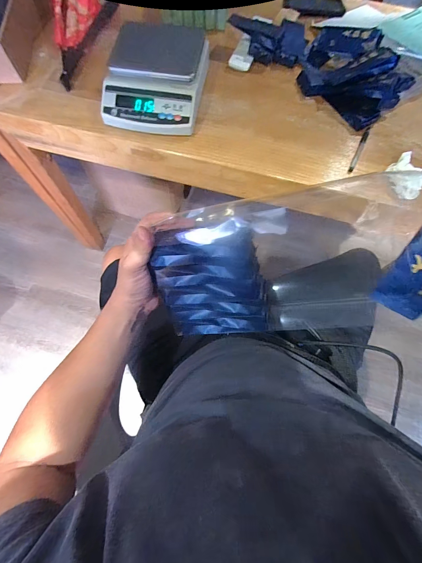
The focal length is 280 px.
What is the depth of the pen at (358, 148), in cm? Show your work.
Edge pixels: (369, 127), (349, 174)
Actual size parallel to the image plane ~ 10.8 cm
Size in the image = sqrt((369 - 349)**2 + (174 - 127)**2) = 51 px
Depth = focal length * actual size / size in the image = 280 * 10.8 / 51 = 59.3 cm
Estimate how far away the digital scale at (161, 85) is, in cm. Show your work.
Edge pixels: (153, 23), (153, 134)
Actual size parallel to the image plane ~ 23.3 cm
Size in the image = 134 - 23 = 111 px
Depth = focal length * actual size / size in the image = 280 * 23.3 / 111 = 58.8 cm
